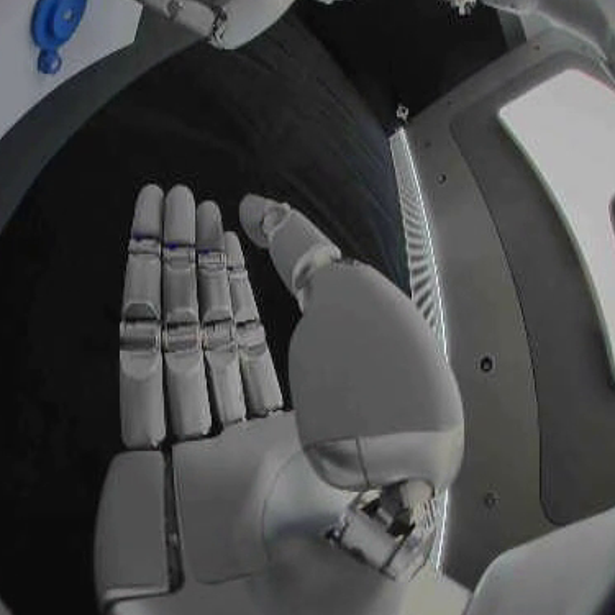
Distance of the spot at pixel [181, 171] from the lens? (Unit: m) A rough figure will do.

0.6

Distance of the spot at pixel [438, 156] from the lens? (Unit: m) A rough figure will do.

1.9

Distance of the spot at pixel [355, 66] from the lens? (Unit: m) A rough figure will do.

2.0

